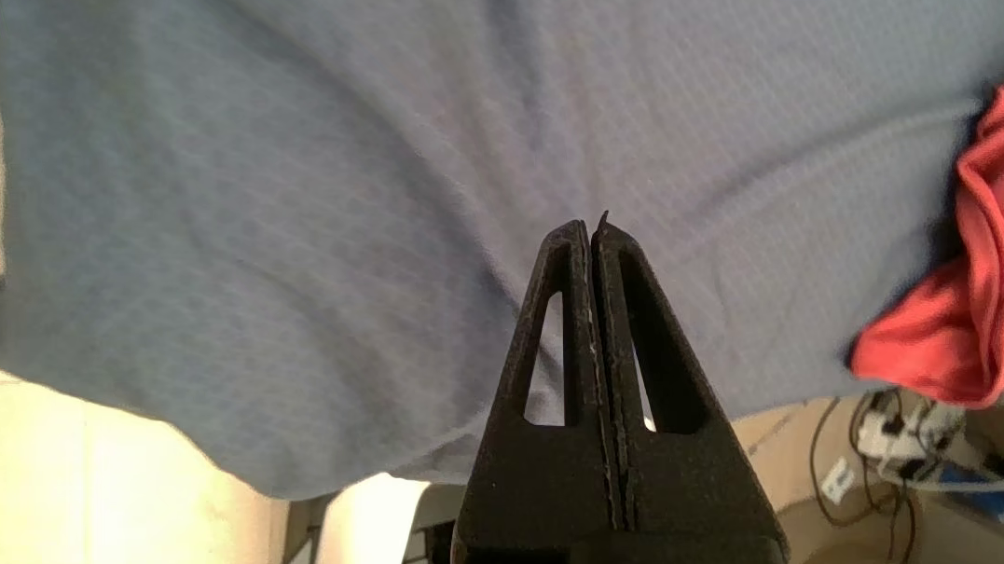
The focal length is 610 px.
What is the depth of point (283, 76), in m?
0.180
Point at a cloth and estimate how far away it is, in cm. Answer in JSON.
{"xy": [324, 103], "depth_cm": 18.5}
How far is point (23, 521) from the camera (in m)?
0.652
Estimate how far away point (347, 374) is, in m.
0.223
